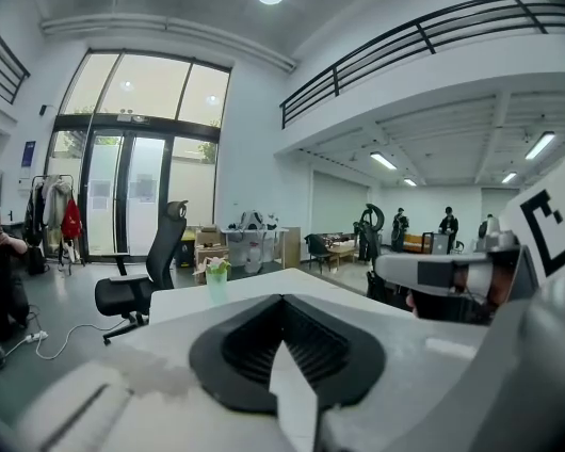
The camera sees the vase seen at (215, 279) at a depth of 0.53 m.
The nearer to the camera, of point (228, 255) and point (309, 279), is point (309, 279).
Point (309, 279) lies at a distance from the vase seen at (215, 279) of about 0.43 m.
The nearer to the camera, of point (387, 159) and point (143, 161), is point (143, 161).
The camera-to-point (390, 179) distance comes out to 4.35 m.
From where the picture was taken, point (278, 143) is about 2.95 m away.
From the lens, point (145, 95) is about 1.81 m away.
